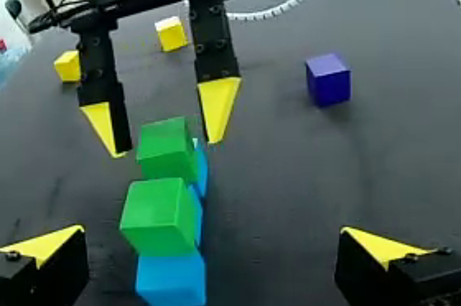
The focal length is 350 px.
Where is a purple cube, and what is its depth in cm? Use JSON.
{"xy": [328, 73], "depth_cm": 26.3}
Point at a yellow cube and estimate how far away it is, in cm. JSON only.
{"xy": [170, 28], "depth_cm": 41.3}
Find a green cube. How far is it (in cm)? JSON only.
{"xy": [158, 217], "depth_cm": 16.0}
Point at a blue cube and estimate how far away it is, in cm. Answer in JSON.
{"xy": [170, 283], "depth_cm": 15.9}
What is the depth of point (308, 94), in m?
0.298
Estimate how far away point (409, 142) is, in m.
0.225
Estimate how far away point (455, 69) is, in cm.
27.1
